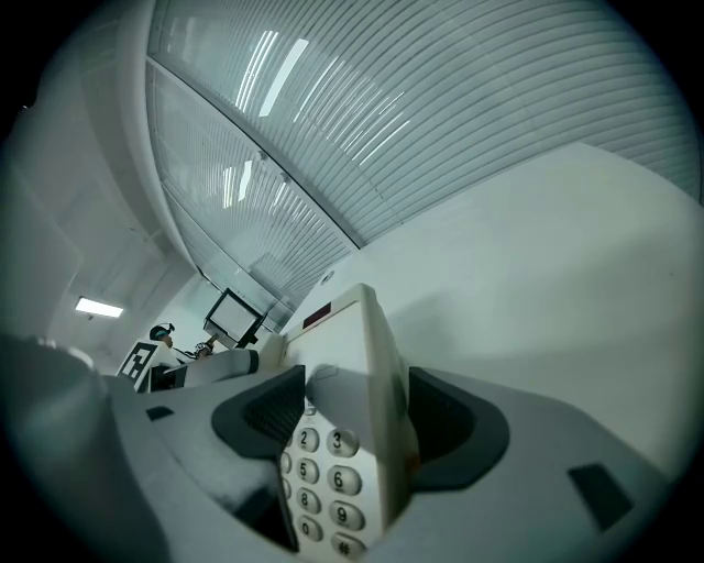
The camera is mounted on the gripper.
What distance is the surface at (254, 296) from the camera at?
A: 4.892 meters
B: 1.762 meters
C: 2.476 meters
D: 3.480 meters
B
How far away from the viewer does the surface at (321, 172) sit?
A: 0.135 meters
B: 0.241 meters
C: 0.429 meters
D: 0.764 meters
C
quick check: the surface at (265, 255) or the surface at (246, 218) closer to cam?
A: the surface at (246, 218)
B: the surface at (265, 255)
A
